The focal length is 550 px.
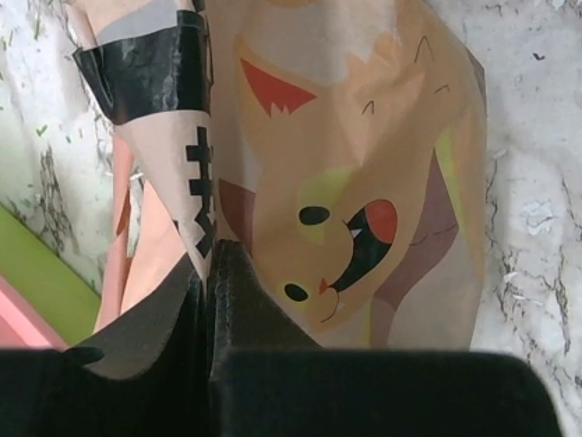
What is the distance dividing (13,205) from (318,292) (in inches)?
11.47

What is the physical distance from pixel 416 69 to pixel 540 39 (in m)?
0.101

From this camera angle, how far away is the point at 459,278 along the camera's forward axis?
8.18 inches

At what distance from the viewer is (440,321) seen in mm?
208

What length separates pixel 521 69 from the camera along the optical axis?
23.6cm

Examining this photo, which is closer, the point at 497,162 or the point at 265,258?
the point at 265,258

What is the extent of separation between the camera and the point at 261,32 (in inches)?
5.59

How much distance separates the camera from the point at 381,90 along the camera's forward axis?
0.521 feet

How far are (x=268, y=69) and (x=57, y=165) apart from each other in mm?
252

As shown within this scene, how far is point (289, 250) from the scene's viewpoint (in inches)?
6.05

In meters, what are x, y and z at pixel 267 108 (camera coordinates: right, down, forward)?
(-0.006, -0.029, 0.143)

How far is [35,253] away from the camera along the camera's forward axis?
0.335 meters

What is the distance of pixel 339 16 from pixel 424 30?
2.7 centimetres

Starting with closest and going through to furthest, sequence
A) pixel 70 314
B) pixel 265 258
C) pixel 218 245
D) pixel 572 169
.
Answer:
pixel 218 245
pixel 265 258
pixel 572 169
pixel 70 314

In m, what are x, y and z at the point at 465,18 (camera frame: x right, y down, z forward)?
(0.076, -0.087, 0.240)

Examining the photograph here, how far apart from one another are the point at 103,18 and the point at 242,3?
0.038 meters

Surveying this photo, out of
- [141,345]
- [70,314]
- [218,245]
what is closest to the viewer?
[141,345]

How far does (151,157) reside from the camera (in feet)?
0.373

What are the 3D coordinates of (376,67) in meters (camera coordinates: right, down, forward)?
(0.024, -0.043, 0.158)

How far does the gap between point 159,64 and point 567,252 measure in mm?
201

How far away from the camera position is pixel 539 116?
0.778 ft

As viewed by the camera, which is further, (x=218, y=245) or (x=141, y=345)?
(x=218, y=245)

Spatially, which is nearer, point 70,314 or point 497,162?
point 497,162
